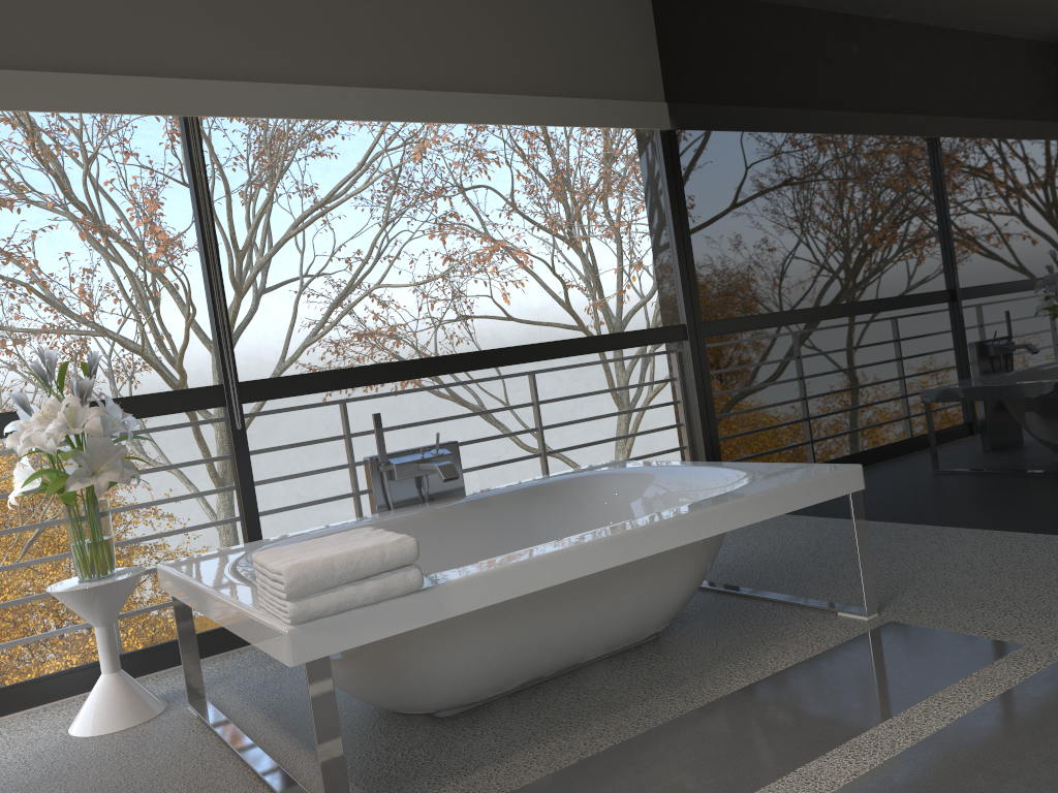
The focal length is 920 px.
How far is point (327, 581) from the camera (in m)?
2.074
